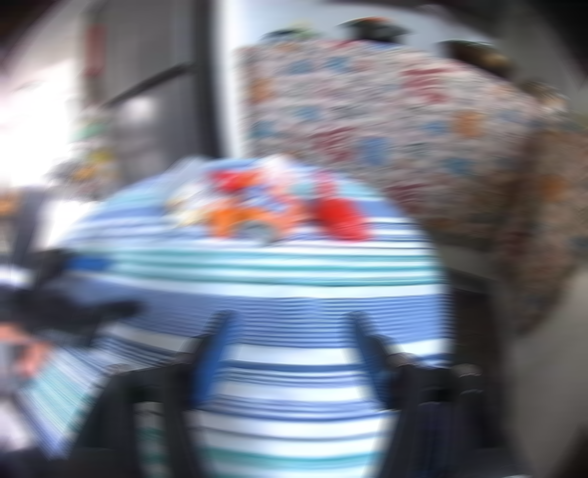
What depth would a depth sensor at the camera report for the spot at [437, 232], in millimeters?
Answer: 598mm
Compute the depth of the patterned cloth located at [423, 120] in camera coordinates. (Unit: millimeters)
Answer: 425mm
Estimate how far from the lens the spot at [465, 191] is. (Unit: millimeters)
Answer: 479mm
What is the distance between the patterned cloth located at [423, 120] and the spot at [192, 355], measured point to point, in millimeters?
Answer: 635mm
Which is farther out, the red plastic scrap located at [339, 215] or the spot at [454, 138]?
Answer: the spot at [454, 138]
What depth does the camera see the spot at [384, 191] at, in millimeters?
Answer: 597mm
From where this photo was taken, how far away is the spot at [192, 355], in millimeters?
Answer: 75mm
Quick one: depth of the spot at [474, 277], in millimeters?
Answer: 620mm
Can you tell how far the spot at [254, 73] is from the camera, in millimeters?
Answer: 496mm
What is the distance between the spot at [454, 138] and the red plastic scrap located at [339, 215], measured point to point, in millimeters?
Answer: 468mm
